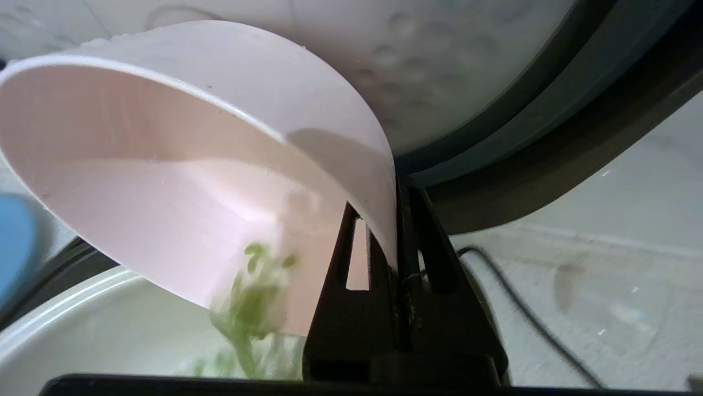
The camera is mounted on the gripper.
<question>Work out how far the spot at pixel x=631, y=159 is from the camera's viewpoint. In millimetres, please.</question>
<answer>I'd say 245 mm.</answer>
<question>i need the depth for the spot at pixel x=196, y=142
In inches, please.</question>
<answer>Around 6.6 in.</answer>
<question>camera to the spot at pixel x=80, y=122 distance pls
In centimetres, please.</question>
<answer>13.1 cm from the camera.</answer>
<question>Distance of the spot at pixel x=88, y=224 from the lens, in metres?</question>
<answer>0.147 m or so.</answer>
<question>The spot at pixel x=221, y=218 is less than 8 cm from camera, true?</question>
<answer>no</answer>
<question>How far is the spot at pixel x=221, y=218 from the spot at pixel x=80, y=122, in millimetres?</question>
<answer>Just about 75 mm.</answer>
